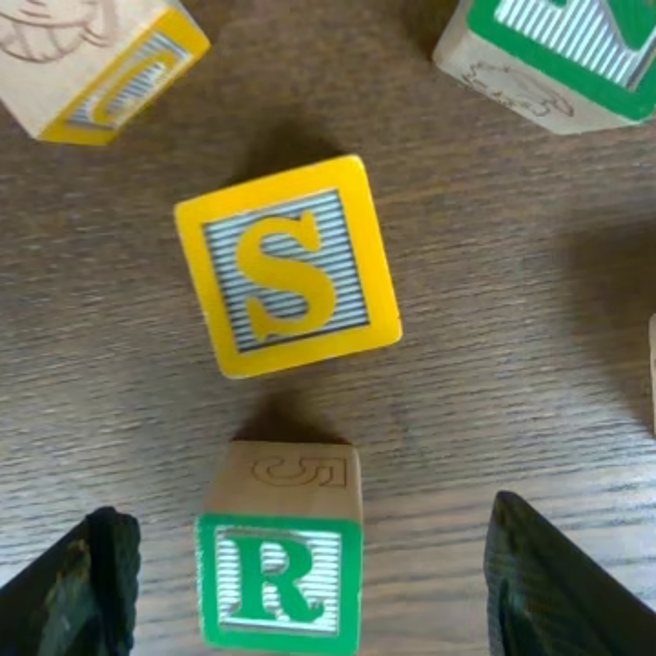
Answer up or down. In the frame, which way is the yellow-faced wooden block located at (279,234) from the green-edged block located at (279,563)? Return JSON.

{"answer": "up"}

Compared with 50mm, is the yellow-faced wooden block located at (279,234) narrower? Return JSON.

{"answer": true}

